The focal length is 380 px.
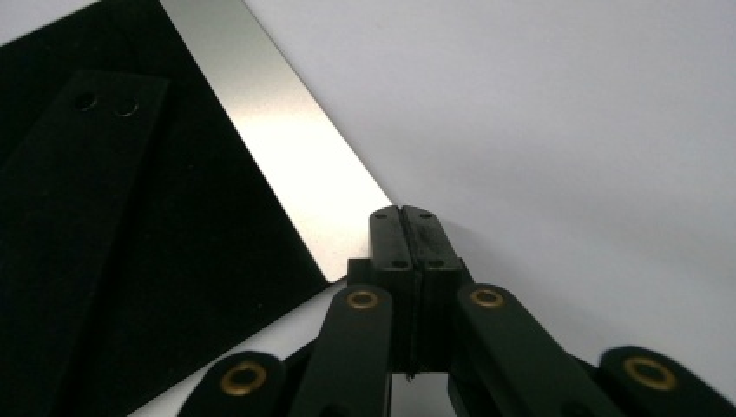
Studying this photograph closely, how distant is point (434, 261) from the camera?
3.09 inches

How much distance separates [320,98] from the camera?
0.140m

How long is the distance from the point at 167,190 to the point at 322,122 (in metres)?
0.058

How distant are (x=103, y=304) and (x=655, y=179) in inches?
7.04

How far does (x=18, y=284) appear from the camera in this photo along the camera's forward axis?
0.383ft

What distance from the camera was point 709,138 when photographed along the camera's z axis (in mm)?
124

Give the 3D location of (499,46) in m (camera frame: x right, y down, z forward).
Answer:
(0.051, -0.063, 0.144)

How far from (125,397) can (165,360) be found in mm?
14

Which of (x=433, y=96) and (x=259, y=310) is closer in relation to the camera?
(x=259, y=310)

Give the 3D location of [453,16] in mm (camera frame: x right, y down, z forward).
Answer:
(35, -77, 150)

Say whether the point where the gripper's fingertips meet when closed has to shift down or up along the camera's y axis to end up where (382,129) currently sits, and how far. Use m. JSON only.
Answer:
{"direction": "up", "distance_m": 0.037}

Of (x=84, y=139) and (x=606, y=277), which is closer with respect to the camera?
(x=606, y=277)

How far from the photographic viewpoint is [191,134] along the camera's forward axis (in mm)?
136

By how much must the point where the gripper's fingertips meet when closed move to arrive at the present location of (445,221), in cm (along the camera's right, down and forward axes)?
(1.6, -0.4, 0.7)

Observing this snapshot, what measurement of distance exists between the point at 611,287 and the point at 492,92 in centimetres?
7.5

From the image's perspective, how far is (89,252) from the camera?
12.0 cm

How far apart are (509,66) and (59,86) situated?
174mm

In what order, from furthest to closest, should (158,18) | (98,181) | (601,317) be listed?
(158,18), (98,181), (601,317)

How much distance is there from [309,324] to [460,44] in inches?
4.58

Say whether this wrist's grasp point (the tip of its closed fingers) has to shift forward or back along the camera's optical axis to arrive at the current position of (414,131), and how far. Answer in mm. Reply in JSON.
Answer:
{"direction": "forward", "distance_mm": 20}

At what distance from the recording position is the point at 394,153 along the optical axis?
13.0cm

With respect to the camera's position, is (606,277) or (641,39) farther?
(641,39)

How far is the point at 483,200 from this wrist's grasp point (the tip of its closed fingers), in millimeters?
32

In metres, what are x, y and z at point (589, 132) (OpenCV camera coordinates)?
(0.076, -0.026, 0.128)

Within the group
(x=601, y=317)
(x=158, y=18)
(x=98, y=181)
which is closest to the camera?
(x=601, y=317)

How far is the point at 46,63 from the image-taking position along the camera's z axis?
151mm

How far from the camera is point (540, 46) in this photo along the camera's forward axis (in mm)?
142
